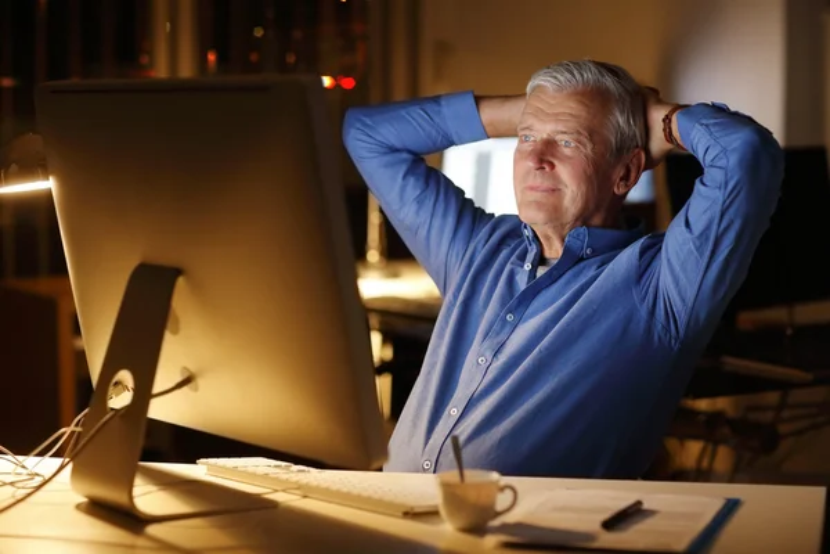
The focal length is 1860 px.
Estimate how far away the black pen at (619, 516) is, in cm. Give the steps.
Edges: (601, 527), (642, 501)
True size across the view ~ 6.2 cm
Apparent size = sqrt((642 - 601)**2 + (527 - 501)**2) = 49 px
Distance from the camera = focal length * true size / apparent size = 1860 * 6.2 / 49 = 235.3 cm
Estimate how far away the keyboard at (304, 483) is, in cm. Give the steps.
Edges: (206, 472), (438, 495)
True size across the view ~ 32.6 cm
Apparent size = sqrt((438 - 206)**2 + (495 - 472)**2) = 233 px
Distance from the camera = focal length * true size / apparent size = 1860 * 32.6 / 233 = 260.2 cm
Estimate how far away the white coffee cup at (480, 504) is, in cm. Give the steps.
Edges: (439, 500), (517, 500)
True size across the view ~ 9.9 cm
Apparent size = 517 - 439 = 78 px
Distance from the camera = focal length * true size / apparent size = 1860 * 9.9 / 78 = 236.1 cm
